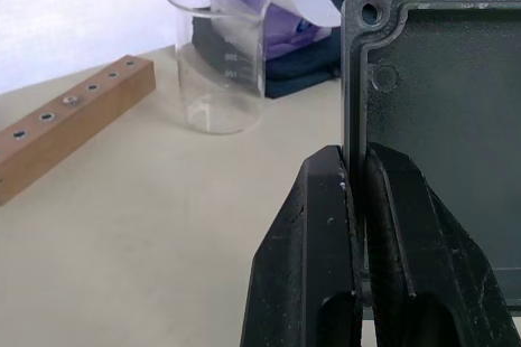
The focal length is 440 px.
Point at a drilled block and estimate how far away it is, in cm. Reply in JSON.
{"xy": [52, 128], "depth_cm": 36.6}
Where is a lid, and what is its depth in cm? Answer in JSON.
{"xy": [511, 137], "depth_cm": 10.7}
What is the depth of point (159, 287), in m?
0.27
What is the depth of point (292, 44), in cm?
49.1
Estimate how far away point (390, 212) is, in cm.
6.8
